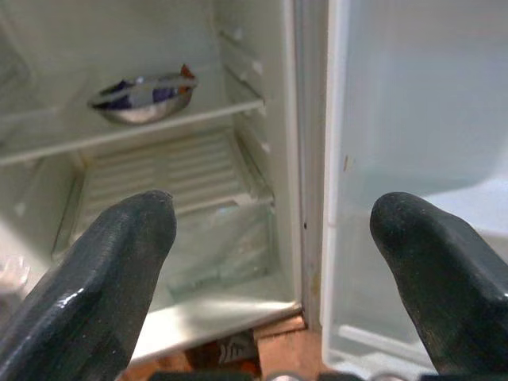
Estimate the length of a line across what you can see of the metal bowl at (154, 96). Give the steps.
Physical size ≈ 14.4 cm
Edges: (98, 111), (196, 86)
Apparent size = √((196 - 98)² + (111 - 86)²) = 101 px
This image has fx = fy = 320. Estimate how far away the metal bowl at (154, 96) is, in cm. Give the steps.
Distance = focal length · physical size / apparent size = 320 · 14.4 / 101 = 45.6 cm
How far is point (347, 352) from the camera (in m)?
0.492
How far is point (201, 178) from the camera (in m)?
0.620
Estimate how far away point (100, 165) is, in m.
0.705
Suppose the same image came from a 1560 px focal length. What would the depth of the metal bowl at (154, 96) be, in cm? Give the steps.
Distance = focal length · physical size / apparent size = 1560 · 14.4 / 101 = 222.4 cm
